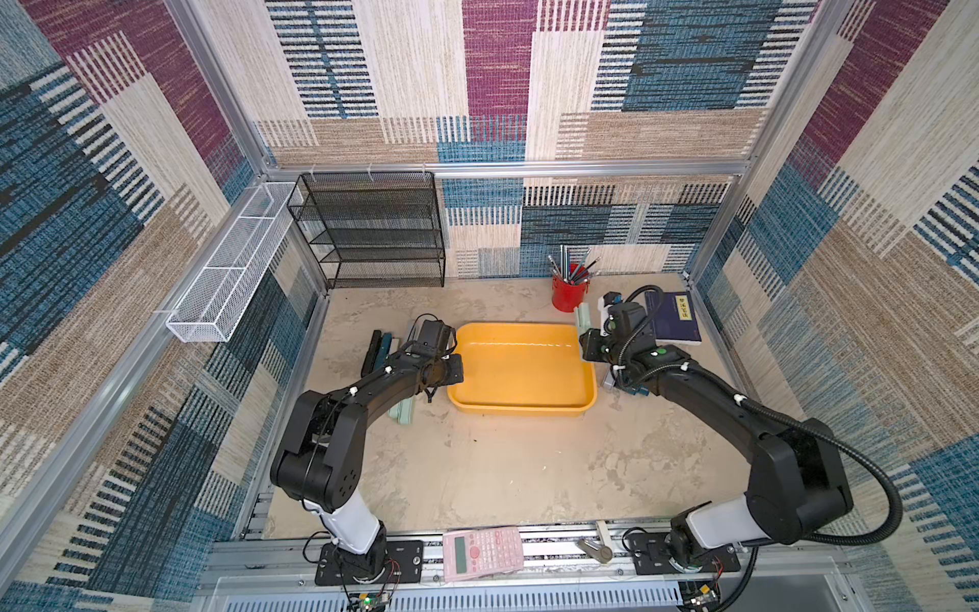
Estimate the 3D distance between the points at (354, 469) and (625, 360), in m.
0.458
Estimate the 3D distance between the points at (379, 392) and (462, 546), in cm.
40.4
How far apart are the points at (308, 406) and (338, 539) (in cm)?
24.5
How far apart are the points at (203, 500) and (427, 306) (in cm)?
67.6
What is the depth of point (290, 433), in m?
0.485
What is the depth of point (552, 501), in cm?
82.1
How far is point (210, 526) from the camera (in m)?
0.770
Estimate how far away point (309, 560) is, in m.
0.736
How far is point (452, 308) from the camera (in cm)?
116.4
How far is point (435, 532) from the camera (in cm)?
80.3
